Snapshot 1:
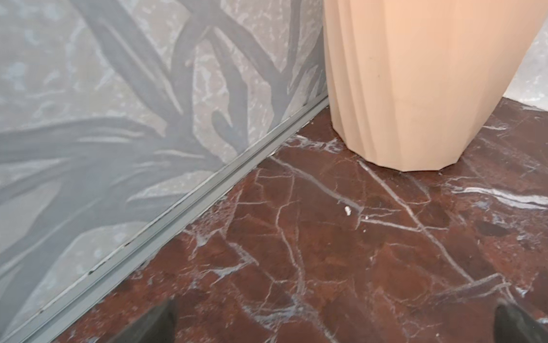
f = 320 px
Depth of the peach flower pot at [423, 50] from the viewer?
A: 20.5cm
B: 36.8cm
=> A
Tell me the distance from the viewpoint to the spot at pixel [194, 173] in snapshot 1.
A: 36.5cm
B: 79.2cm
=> A
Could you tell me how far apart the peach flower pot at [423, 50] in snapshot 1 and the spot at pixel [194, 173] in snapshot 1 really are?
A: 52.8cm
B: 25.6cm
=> B
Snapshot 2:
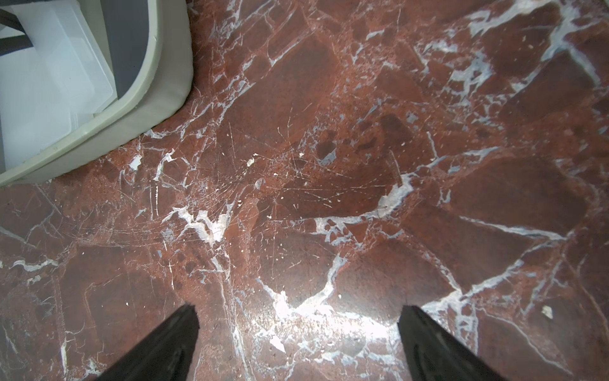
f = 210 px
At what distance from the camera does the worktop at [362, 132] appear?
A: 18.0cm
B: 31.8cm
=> A
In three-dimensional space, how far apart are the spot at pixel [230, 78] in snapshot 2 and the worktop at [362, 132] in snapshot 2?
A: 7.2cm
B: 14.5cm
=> B
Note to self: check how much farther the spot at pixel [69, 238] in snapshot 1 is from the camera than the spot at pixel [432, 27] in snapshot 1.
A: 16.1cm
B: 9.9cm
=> B
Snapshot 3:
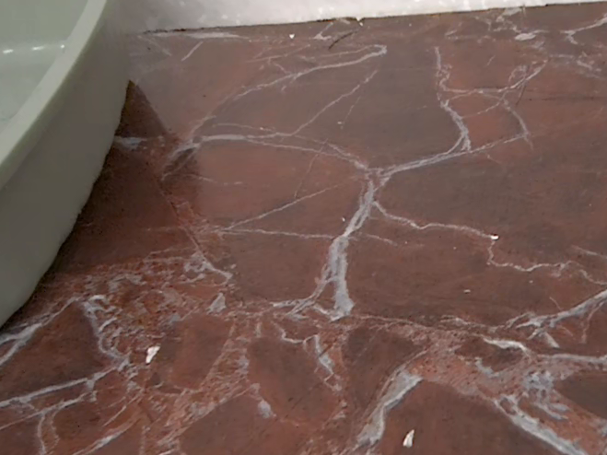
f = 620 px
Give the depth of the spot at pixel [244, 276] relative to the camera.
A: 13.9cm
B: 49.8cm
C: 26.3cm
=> C
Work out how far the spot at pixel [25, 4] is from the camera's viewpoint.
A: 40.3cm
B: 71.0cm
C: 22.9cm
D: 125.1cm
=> A
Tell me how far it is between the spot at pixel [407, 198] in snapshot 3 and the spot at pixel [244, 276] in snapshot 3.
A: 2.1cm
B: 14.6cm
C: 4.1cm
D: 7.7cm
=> D
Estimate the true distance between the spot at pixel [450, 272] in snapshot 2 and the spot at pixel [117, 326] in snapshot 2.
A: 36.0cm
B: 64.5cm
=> A
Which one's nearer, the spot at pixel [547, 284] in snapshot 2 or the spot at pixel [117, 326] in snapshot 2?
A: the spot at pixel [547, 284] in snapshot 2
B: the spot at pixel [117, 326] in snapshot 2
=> A
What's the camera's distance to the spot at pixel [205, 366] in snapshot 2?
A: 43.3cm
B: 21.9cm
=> B
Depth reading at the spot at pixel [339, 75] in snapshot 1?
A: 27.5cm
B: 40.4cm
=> A
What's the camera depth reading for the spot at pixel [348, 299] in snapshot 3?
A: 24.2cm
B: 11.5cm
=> A
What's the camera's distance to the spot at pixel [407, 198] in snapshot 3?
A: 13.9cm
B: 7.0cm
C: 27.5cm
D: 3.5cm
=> C
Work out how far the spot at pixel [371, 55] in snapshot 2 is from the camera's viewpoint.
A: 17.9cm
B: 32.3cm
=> A
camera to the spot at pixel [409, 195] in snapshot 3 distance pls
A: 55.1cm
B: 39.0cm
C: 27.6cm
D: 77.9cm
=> C
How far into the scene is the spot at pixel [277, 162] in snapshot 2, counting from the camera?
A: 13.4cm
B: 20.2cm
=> B
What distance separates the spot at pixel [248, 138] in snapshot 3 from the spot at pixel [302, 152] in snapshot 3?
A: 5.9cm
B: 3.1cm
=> B
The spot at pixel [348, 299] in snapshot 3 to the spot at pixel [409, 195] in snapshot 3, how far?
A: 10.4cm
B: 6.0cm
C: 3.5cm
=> B
